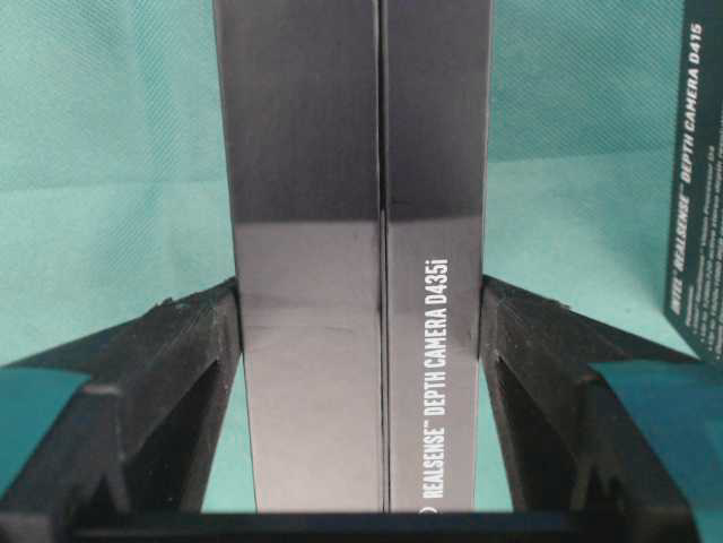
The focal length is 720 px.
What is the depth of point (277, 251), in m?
0.143
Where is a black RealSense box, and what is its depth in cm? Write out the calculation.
Location: (297, 59)
Edge pixels: (236, 256), (379, 254)
Size in the image = sqrt((379 - 236)^2 + (256 - 254)^2) = 143 px
Real size: about 2.8 cm
Depth = focal length * real size / size in the image = 720 * 2.8 / 143 = 14.1 cm
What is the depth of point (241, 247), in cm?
14.2
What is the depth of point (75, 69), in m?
0.232
